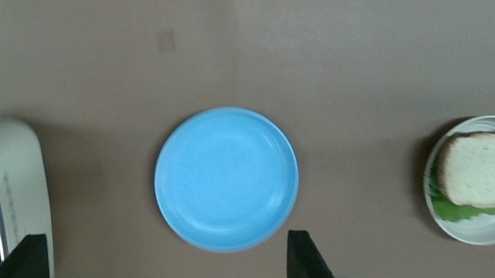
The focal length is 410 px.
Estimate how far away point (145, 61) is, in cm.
55.1
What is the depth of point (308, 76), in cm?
58.1
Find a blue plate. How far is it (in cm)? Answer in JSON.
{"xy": [226, 168], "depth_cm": 56.7}
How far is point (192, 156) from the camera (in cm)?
56.0
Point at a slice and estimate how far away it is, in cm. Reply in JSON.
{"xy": [480, 165], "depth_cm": 56.2}
